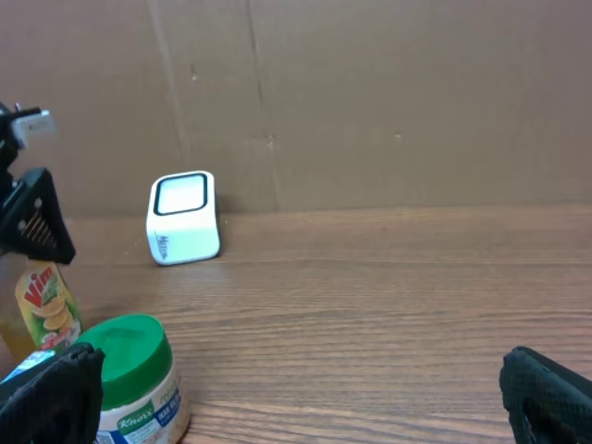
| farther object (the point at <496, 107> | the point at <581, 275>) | The point at <496, 107> |
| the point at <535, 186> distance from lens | 564 mm |
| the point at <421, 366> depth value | 329 mm |
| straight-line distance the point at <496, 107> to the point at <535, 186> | 133 mm |
